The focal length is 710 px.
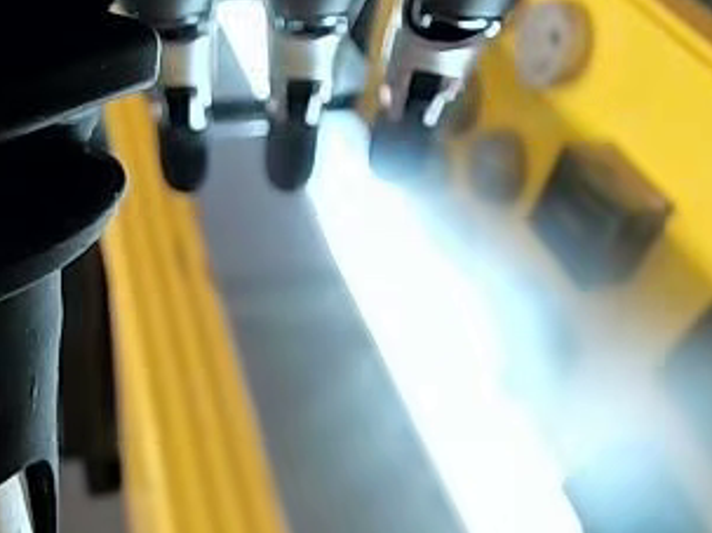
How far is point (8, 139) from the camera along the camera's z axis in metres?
0.055

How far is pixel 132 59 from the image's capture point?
63mm

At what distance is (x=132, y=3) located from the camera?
0.391 feet

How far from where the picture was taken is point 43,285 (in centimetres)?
6.4
